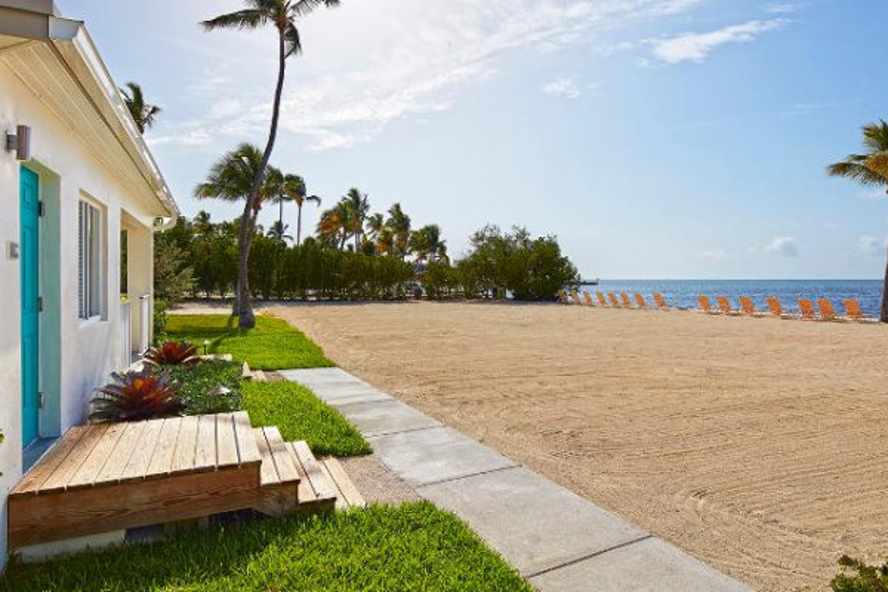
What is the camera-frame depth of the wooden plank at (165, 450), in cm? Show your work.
Opposite edges: (167, 418), (161, 473)
Actual size across the line of sight ≈ 34.9 cm
Size in pixels = sqrt((167 - 161)^2 + (473 - 418)^2) = 55 px
Focal length ≈ 550 px
Distance = focal length * actual size / size in pixels = 550 * 34.9 / 55 = 349.0 cm
